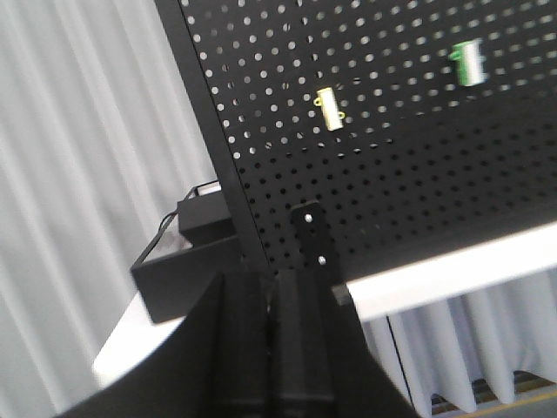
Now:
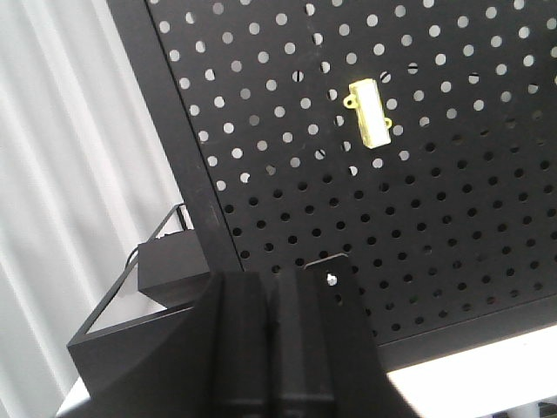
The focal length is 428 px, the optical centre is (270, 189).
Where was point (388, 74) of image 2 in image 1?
[341, 84]
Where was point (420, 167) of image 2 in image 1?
[364, 143]
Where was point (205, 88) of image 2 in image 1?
[227, 93]
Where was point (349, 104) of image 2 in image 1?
[317, 103]
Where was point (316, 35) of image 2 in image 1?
[296, 60]
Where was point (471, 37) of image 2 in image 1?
[392, 61]
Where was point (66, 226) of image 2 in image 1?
[97, 211]
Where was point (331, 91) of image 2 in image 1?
[306, 95]
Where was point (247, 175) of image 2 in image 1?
[254, 148]
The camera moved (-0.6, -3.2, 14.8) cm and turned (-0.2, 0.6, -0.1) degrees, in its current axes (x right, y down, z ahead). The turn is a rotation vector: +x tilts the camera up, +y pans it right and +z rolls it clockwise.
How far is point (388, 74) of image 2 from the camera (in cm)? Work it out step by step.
In image 1: (341, 84)
Lens distortion: small
Corrected for the turn = (341, 84) rotated by (0.2, -0.6, 0.1) degrees = (337, 83)
Disparity in x = 337 - 388 = -51 px
Pixels from centre = 337 - 270 = 67 px
Depth = (focal length × move right - pixels from centre × move ahead) / disparity = (428 × (-0.6) - 67 × 14.8) / (-51) = (-256.8 - 991.6) / (-51) = -1248.4 / (-51) = 24.5 cm
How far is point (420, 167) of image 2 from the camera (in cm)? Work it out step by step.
In image 1: (364, 143)
Lens distortion: small
Corrected for the turn = (364, 143) rotated by (0.2, -0.6, 0.1) degrees = (359, 142)
Disparity in x = 359 - 420 = -61 px
Pixels from centre = 359 - 270 = 89 px
Depth = (focal length × move right - pixels from centre × move ahead) / disparity = (428 × (-0.6) - 89 × 14.8) / (-61) = (-256.8 - 1317.2) / (-61) = -1574 / (-61) = 25.8 cm
